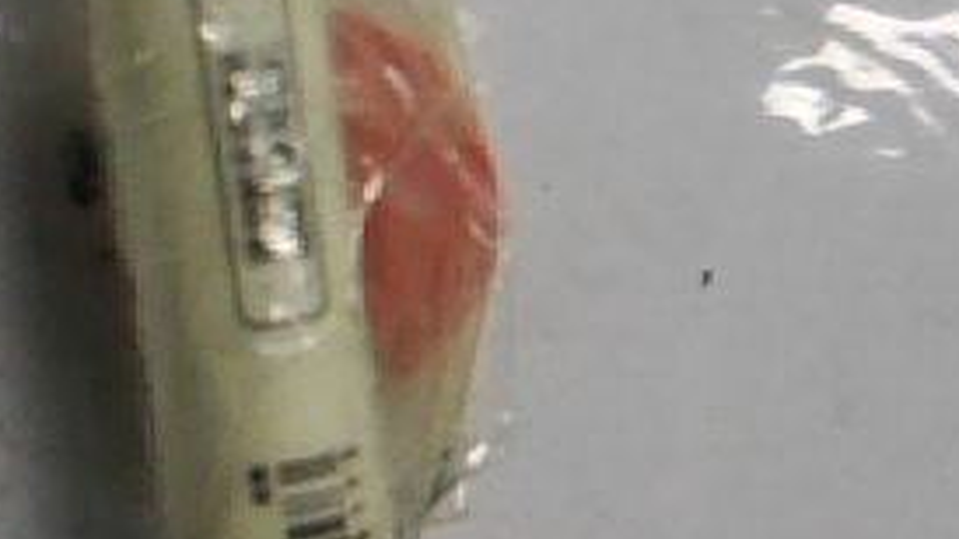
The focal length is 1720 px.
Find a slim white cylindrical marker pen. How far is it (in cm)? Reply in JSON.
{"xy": [204, 8], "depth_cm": 10.9}
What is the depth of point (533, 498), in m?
0.14
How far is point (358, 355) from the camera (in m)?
0.12
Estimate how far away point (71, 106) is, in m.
0.13
